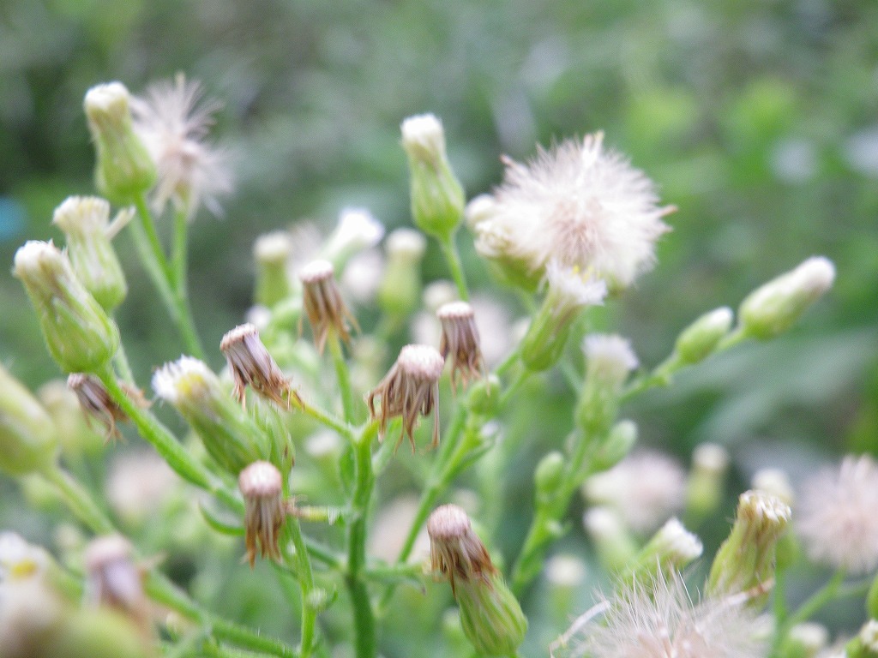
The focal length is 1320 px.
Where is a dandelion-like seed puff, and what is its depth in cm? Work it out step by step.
Pixel: (573, 213)
Edges: (467, 210), (670, 212)
Size in the image = √((670 - 467)² + (212 - 210)²) = 203 px
Actual size ≈ 1.0 cm
Distance from the camera = focal length · actual size / size in the image = 1320 · 1.0 / 203 = 6.5 cm
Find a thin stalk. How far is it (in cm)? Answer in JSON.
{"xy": [158, 435], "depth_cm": 5.7}
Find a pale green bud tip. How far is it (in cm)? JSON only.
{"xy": [785, 297], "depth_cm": 7.3}
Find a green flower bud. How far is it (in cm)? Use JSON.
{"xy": [65, 308], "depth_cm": 5.7}
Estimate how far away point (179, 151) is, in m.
0.076
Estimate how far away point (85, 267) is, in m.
0.065
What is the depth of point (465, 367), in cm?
6.1
